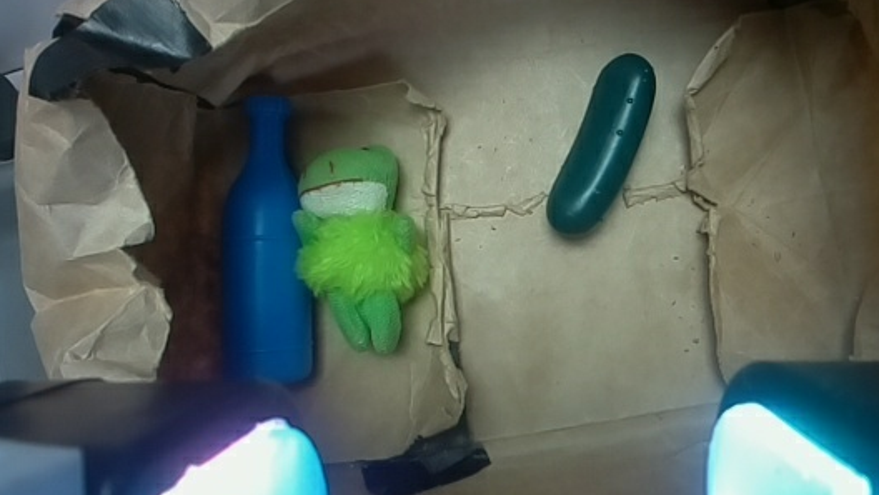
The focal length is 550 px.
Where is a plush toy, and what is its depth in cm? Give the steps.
Pixel: (362, 259)
Edges: (354, 149), (367, 349)
Size in the image = sqrt((367 - 354)**2 + (349 - 149)**2) = 200 px
True size ~ 7.2 cm
Distance from the camera = focal length * true size / size in the image = 550 * 7.2 / 200 = 19.8 cm
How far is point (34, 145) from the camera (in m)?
0.114
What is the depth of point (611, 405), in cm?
21.4
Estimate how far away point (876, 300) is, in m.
0.196
